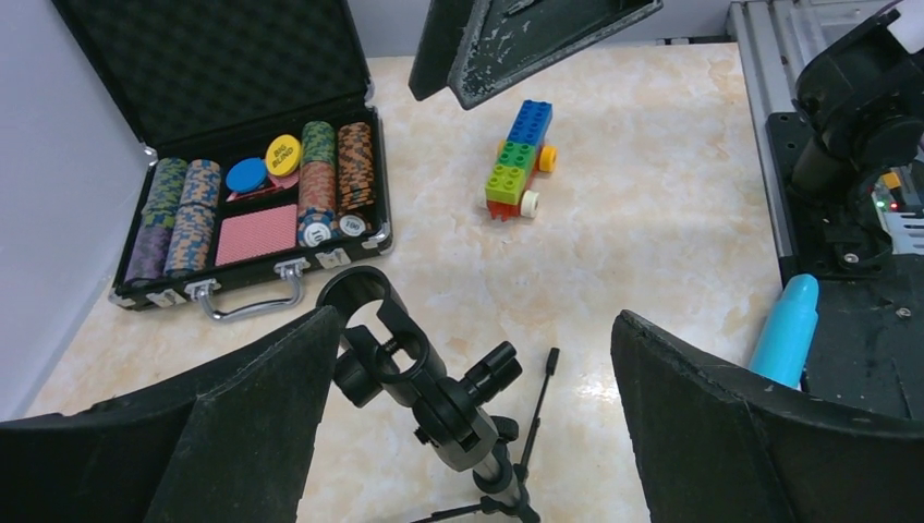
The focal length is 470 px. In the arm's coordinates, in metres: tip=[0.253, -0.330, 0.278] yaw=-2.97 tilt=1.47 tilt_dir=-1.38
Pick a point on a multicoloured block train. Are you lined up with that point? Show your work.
Multicoloured block train: pixel (527, 157)
Where the gripper would land if lowered vertically: (540, 474)
Offset right in the image ≈ 0.015 m, ignoring height (the point only appears left of the landing spot because of the viewpoint)
Offset up in the image ≈ 0.284 m
Image right, in the arm's axes = (cos(yaw), sin(yaw)) = (cos(-2.97), sin(-2.97)) = (-0.985, -0.171)
Image up, in the arm's axes = (-sin(yaw), cos(yaw)) = (0.171, -0.985)
Move = offset right × image right + offset up × image up = 0.015 × (-0.985, -0.171) + 0.284 × (0.171, -0.985) = (0.034, -0.282) m
New position = tip + move = (0.253, -0.330) + (0.034, -0.282) = (0.287, -0.612) m
Length of the move = √(0.034² + (-0.282)²) = 0.284 m
Lined up (within 0.02 m)? 0.284 ≥ 0.02, so no
